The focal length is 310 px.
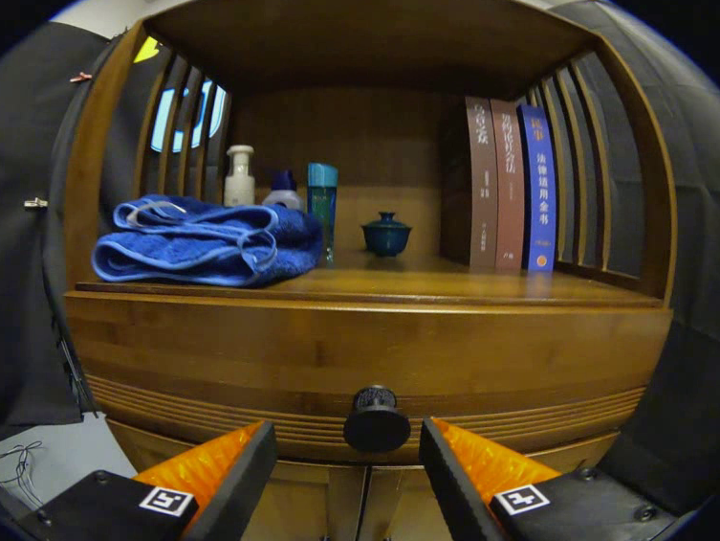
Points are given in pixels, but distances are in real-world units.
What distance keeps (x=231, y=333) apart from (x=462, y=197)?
0.362 m

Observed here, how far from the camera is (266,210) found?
229 millimetres

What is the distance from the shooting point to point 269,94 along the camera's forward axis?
504 millimetres

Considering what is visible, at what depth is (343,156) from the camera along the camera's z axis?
1.729 feet

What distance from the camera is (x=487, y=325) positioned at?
18.0 cm

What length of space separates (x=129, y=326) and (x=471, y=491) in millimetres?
241

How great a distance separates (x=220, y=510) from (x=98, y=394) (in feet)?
0.850

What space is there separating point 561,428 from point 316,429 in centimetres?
20.6

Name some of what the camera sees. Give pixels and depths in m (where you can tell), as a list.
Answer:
- counter (436, 285)
- closed drawer (380, 351): 0.184 m
- folded blue towel (207, 242): 0.209 m
- lidded cup (386, 234): 0.428 m

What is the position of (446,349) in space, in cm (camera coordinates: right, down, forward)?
(5.4, 5.5, 18.3)

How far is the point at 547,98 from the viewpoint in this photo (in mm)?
353

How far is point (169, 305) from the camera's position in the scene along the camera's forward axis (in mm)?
181

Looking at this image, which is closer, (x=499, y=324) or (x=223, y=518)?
(x=223, y=518)

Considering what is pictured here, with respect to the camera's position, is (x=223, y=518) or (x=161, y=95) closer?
(x=223, y=518)

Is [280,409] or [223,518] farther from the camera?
[280,409]

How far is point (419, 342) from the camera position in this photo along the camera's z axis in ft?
0.598

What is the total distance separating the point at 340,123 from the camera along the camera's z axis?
1.697 ft

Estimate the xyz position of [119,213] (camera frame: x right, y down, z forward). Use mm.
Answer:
(-216, -67, 218)
